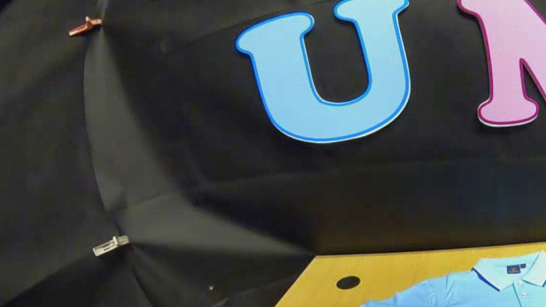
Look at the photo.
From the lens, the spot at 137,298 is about 26.5in away.
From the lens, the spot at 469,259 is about 19.7in away.
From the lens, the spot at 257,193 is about 27.9in away.
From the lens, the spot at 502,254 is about 18.6in away.
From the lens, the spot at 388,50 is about 20.2in away.
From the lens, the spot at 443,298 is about 16.2in away.
